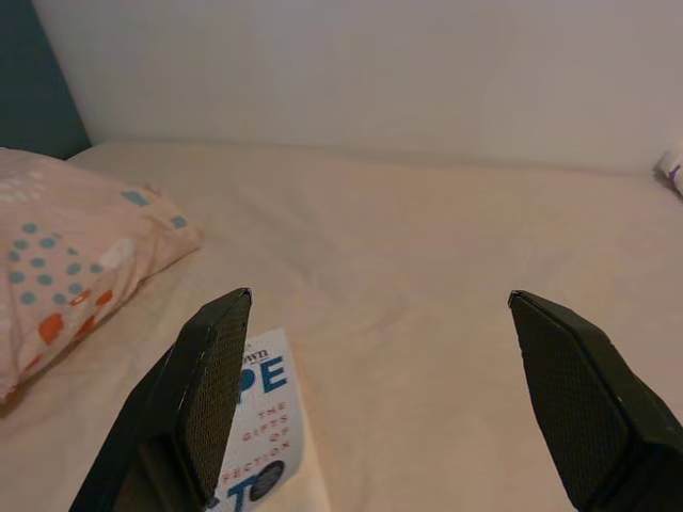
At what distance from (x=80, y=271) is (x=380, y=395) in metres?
0.346

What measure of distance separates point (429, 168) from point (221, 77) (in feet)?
1.450

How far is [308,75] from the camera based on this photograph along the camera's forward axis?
83.1cm

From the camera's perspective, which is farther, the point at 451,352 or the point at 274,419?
the point at 451,352

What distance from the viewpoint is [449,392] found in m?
0.440

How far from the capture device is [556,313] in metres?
0.094

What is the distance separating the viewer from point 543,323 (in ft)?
0.313

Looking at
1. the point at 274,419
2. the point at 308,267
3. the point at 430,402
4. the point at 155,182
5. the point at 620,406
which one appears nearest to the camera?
the point at 620,406

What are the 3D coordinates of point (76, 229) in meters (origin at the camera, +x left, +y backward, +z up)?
(0.302, -0.493, 0.023)

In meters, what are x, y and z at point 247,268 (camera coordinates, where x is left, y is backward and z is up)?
(0.132, -0.607, -0.025)

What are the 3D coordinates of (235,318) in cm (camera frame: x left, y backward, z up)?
(2.4, -9.7, -1.5)

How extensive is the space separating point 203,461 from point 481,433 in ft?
1.265

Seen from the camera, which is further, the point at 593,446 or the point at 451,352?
the point at 451,352

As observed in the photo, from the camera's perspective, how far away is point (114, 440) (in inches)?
2.56

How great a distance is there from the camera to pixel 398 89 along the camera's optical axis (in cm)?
82.8

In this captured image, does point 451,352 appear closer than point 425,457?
No

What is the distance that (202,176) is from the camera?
811mm

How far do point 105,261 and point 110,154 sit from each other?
0.471 metres

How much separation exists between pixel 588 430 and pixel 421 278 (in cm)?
51.2

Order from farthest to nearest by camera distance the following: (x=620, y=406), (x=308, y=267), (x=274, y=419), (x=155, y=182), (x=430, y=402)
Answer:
1. (x=155, y=182)
2. (x=308, y=267)
3. (x=430, y=402)
4. (x=274, y=419)
5. (x=620, y=406)

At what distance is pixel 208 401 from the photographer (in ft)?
0.257

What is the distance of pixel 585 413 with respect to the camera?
78mm

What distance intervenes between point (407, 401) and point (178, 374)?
0.392m
